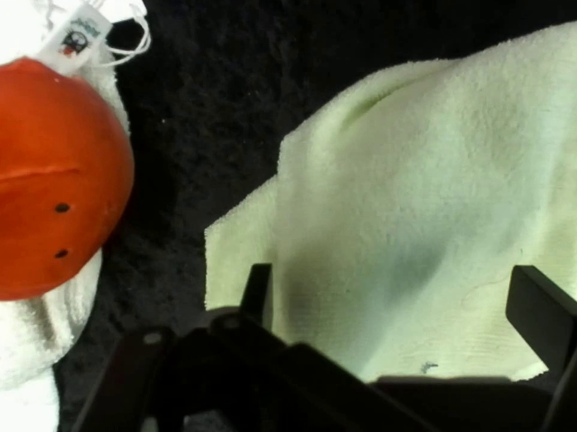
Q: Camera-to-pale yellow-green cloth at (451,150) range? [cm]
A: 16.4
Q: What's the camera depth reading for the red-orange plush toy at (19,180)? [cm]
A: 13.2
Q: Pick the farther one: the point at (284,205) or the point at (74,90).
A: point at (284,205)
